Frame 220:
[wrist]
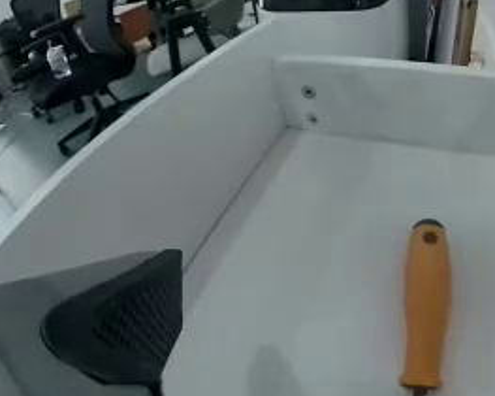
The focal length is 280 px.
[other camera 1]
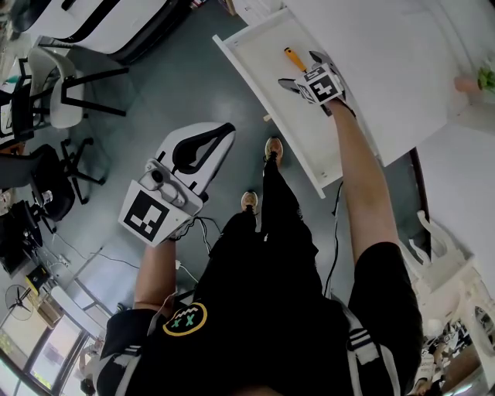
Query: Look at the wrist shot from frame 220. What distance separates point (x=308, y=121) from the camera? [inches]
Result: Approx. 11.0 inches
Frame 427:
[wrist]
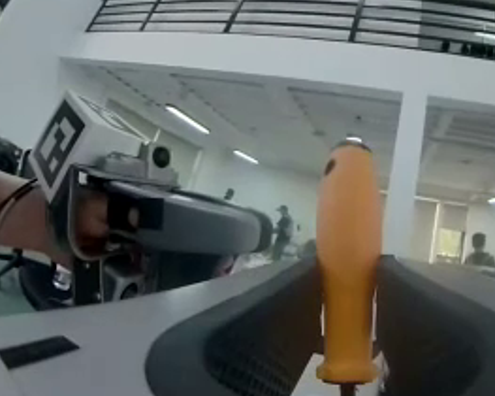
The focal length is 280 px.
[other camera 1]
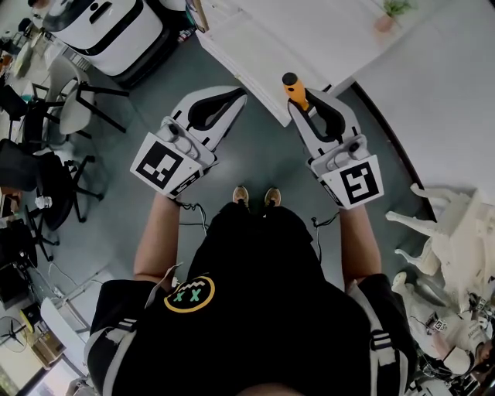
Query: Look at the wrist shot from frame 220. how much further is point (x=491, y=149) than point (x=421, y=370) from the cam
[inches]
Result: Approx. 2.4 inches
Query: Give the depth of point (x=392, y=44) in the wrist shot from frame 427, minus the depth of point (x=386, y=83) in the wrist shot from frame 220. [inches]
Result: 77.6 inches
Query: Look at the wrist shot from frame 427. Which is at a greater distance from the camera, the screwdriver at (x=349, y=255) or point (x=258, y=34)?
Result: Point (x=258, y=34)
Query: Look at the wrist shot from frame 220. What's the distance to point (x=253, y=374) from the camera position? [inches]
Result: Approx. 6.6 inches
